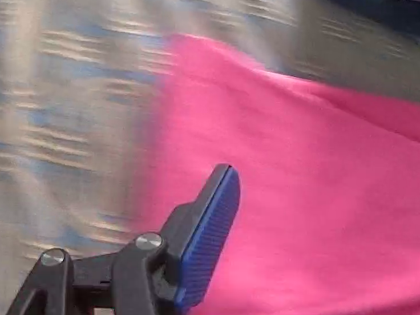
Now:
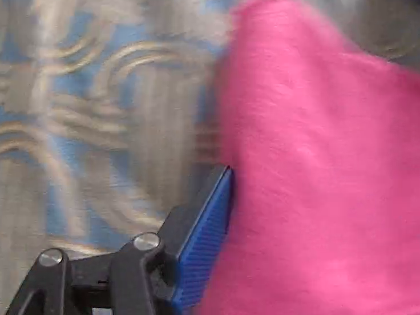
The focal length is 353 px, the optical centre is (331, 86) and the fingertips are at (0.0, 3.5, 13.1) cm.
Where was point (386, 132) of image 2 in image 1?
[312, 148]
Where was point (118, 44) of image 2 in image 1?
[74, 80]
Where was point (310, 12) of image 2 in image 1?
[239, 44]
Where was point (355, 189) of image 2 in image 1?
[275, 199]
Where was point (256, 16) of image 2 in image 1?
[182, 55]
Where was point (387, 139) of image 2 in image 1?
[312, 155]
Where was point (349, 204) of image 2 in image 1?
[270, 214]
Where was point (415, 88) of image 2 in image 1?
[343, 105]
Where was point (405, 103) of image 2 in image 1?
[331, 120]
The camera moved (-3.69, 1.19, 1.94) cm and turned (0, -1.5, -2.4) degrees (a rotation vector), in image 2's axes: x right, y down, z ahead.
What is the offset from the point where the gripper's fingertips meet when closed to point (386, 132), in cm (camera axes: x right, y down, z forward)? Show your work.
In image 1: (312, 148)
Lens distortion: small
Corrected for the turn = (312, 148) rotated by (0, 1.5, 2.4) degrees = (319, 147)
Parallax in x = 319 − 386 = -67 px
Pixels from centre = 319 − 331 = -12 px
Depth = (focal length × move right − pixels from centre × move ahead) / parallax = (353 × (-3.69) − (-12) × 1.94) / (-67) = (-1302.57 − (-23.28)) / (-67) = -1279.29 / (-67) = 19.1 cm
Right of the camera = (x − centre x) × depth / focal length = (386 − 331) × 19.1 / 353 = 3.0 cm
Down from the camera = (y − centre y) × depth / focal length = (132 − 86) × 19.1 / 353 = 2.5 cm
From the fingertips = (right, down, depth) − fingertips = (3.0, 2.5, 19.1) − (0.0, 3.5, 13.1) = (3.0, -1.0, 6.0) cm
If I closed now, would that point be between the fingertips? no
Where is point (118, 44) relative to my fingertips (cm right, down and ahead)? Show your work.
In image 1: (74, 80)
Lens distortion: too large to triangulate
Depth by eye ≈ 12.6 cm
Right of the camera ≈ -8.8 cm
Down from the camera ≈ -1.7 cm
From the fingertips = (right, down, depth) − fingertips = (-8.8, -1.7, 12.6) − (0.0, 3.5, 13.1) = (-8.8, -5.2, -0.5) cm
If I closed now, would that point be between the fingertips? no
